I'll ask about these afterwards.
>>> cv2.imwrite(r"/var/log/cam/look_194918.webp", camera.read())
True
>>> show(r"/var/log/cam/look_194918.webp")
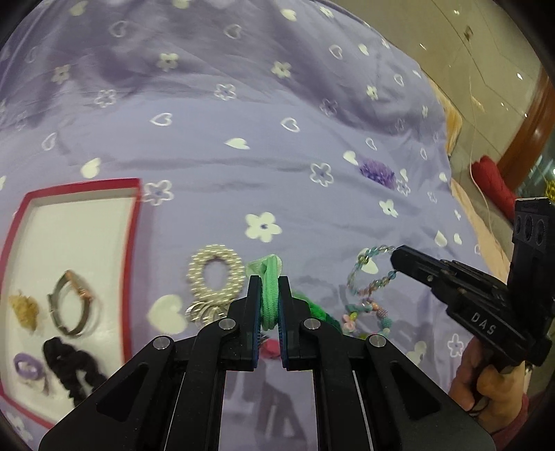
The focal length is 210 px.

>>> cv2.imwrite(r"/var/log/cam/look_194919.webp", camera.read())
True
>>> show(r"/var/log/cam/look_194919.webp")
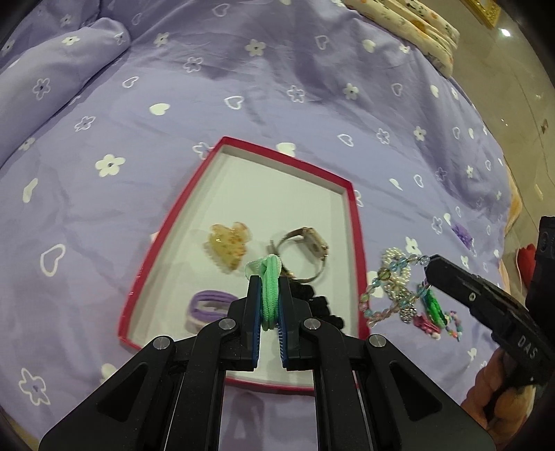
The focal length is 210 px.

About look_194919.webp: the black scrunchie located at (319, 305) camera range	18.8 cm
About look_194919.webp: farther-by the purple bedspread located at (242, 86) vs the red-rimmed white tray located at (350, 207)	7.1 cm
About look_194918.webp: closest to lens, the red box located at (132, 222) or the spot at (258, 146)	the red box located at (132, 222)
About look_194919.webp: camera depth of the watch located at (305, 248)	24.7 cm
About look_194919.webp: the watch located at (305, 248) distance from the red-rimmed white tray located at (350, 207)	10.3 cm
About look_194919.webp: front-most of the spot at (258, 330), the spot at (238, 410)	the spot at (258, 330)
